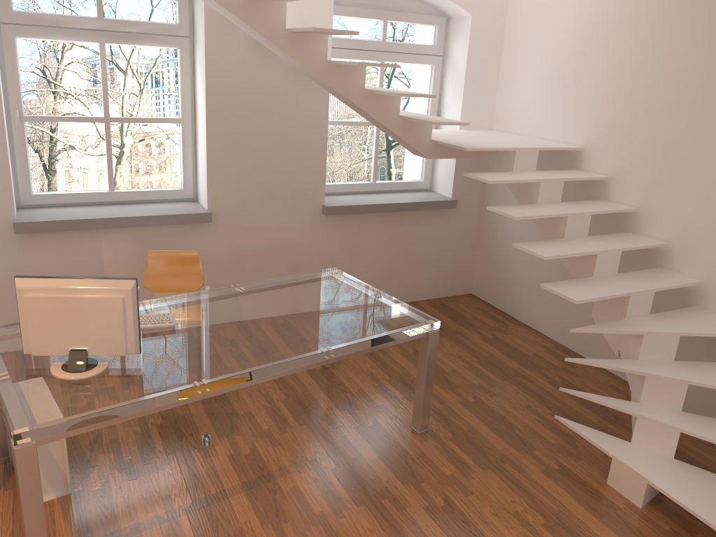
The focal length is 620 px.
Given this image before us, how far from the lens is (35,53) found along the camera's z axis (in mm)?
5746

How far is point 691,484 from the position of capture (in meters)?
3.22

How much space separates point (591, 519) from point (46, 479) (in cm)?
275

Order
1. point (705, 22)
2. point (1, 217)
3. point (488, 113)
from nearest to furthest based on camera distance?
1. point (705, 22)
2. point (1, 217)
3. point (488, 113)

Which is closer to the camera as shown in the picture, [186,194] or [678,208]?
[678,208]

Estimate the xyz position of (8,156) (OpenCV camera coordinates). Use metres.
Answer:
(-2.32, -0.74, 4.11)

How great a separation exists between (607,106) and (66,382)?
4034 mm

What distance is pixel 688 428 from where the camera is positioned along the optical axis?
3.39m

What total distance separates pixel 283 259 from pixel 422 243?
139cm

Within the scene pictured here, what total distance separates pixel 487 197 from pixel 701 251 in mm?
2219

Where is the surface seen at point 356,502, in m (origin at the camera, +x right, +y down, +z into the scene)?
(-0.01, 1.21, 3.21)

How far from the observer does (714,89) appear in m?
3.88

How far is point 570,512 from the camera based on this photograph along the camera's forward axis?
3.23 meters

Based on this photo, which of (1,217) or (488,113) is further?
(488,113)

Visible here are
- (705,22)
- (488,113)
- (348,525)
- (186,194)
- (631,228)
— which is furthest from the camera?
(488,113)

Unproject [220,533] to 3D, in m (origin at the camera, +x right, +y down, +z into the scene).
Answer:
(-0.65, 1.26, 2.94)

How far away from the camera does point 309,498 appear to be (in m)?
3.22

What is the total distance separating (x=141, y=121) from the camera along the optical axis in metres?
4.70

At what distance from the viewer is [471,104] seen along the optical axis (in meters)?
5.59

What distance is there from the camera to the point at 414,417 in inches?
151

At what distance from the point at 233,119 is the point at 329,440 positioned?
97.5 inches

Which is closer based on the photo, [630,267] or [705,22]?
[705,22]

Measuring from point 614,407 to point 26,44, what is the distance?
5.76 meters
